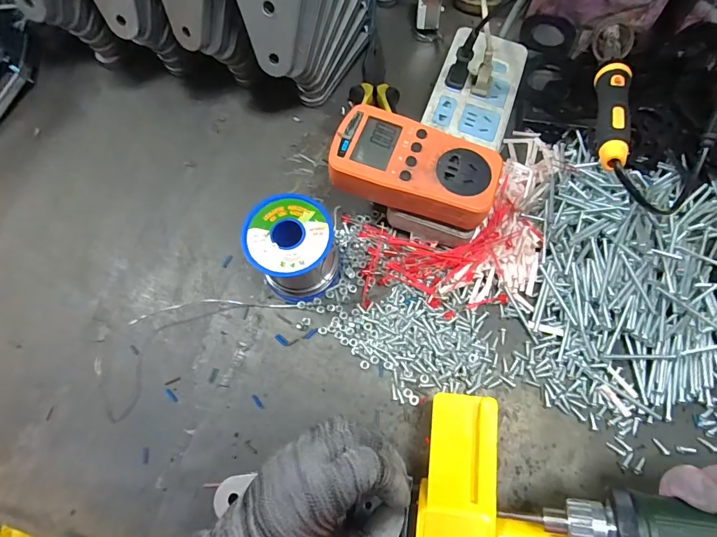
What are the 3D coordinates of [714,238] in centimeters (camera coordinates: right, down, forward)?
(32.6, -2.7, 35.0)

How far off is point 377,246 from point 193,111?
24.3cm

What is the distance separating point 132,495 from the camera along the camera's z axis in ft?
1.013

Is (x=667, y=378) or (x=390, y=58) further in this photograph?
(x=390, y=58)

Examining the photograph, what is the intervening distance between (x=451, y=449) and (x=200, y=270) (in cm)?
24.9

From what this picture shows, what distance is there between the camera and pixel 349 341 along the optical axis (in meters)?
0.334

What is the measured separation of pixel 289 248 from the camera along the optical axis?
0.305 m

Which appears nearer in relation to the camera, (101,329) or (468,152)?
(468,152)

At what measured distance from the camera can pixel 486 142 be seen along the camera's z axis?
1.185 feet

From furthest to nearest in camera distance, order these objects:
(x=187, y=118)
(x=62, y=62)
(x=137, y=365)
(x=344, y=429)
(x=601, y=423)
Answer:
(x=62, y=62), (x=187, y=118), (x=137, y=365), (x=601, y=423), (x=344, y=429)

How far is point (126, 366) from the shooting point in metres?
0.344

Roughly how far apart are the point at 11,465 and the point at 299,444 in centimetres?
23.8

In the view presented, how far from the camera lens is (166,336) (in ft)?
1.156

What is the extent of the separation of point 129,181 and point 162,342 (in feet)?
0.532

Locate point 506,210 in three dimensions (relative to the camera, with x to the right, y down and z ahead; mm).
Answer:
(130, -51, 349)

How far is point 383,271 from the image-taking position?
351 mm

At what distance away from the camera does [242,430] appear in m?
0.319

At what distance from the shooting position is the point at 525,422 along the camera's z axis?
1.007ft

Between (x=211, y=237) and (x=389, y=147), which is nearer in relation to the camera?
(x=389, y=147)

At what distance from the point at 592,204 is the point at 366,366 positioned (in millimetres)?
236

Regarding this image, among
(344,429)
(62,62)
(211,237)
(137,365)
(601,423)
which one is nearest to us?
(344,429)

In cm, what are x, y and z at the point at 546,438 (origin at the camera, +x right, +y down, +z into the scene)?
(14.5, 13.1, 30.6)

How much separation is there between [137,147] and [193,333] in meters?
0.200
